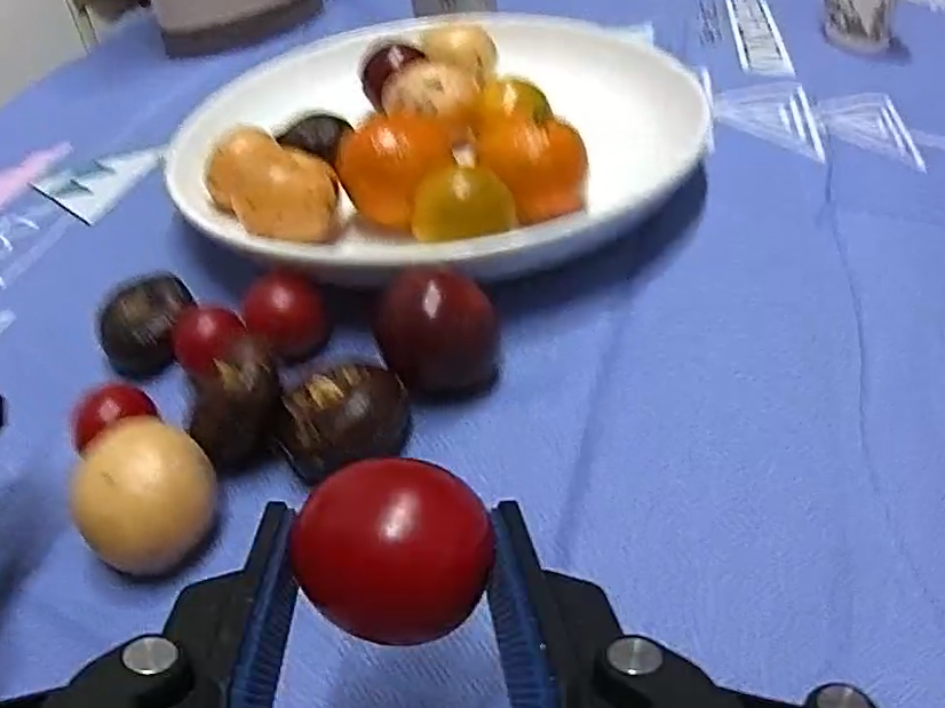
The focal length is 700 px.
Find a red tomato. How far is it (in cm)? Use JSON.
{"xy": [391, 567], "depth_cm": 10.0}
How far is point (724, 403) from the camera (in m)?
0.203
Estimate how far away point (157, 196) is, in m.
0.376
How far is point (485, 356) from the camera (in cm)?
21.5
